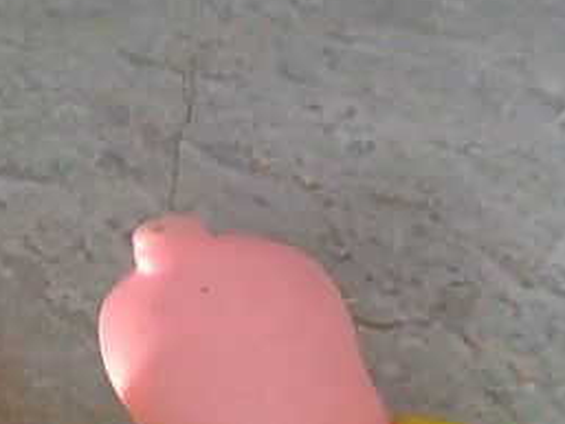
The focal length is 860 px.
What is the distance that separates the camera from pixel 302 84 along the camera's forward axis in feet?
0.390

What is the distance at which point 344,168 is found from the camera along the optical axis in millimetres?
118

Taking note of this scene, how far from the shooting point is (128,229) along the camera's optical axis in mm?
120

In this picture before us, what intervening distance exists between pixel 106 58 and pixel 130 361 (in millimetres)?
57

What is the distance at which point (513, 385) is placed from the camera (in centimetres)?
11.4

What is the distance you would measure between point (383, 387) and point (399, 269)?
16mm

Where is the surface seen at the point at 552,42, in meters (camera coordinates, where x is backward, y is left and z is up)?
(-0.116, -0.037, 0.023)

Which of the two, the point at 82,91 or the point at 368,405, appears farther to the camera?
the point at 82,91

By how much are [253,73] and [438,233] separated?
1.32 inches

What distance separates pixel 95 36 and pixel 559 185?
0.223 feet

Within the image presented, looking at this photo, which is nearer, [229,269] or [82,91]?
[229,269]

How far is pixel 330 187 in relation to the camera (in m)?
0.118

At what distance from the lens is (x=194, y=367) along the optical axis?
7.7 cm

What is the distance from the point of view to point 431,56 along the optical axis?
0.118 meters

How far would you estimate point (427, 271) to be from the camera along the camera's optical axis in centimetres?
11.6

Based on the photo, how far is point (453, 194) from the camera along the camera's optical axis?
116mm

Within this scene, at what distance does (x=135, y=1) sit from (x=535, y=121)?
0.059 m

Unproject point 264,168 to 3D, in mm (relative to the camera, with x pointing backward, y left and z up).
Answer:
(-119, 2, 6)

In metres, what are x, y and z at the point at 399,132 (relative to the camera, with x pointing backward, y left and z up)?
(-0.117, -0.016, 0.011)

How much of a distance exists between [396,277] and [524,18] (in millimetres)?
40
